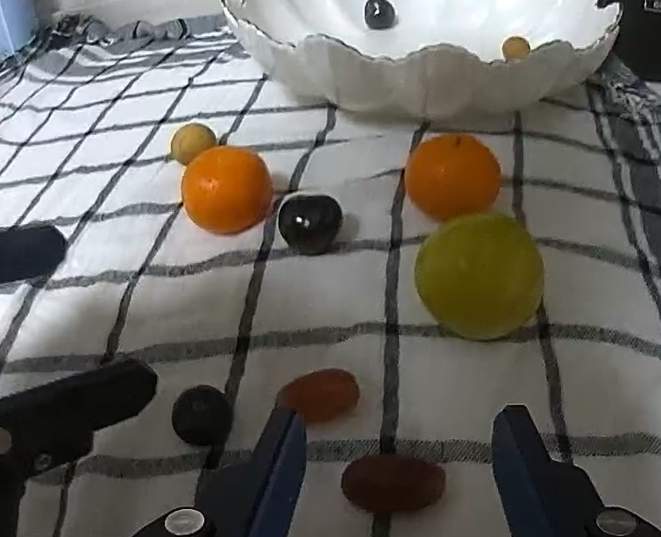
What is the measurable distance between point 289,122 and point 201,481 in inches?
9.50

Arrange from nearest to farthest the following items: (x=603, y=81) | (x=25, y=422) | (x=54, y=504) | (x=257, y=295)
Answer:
1. (x=25, y=422)
2. (x=54, y=504)
3. (x=257, y=295)
4. (x=603, y=81)

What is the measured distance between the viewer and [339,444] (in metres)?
0.178

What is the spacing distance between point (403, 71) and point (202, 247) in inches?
5.31

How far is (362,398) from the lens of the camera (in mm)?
191

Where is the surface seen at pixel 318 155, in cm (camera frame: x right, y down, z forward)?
(-0.7, -6.5, 30.7)

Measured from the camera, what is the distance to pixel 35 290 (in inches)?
9.82

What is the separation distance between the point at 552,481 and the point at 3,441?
4.28 inches

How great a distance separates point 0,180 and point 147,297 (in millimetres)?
203

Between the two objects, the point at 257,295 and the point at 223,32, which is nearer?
the point at 257,295

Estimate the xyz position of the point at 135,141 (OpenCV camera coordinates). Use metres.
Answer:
(-0.136, -0.087, 0.350)

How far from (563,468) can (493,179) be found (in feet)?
0.582

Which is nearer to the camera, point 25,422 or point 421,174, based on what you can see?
point 25,422

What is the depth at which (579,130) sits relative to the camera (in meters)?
0.315

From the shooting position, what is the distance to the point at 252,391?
198mm

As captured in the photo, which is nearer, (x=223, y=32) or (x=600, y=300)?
(x=600, y=300)

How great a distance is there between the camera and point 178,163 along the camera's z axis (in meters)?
0.320

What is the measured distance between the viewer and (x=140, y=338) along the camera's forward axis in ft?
0.725

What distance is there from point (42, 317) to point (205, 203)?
98 mm

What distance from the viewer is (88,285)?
9.78 inches

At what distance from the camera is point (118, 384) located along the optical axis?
0.127 meters

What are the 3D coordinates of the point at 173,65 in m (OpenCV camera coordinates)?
(-0.144, -0.180, 0.446)

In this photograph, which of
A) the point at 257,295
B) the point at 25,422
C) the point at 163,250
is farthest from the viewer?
the point at 163,250
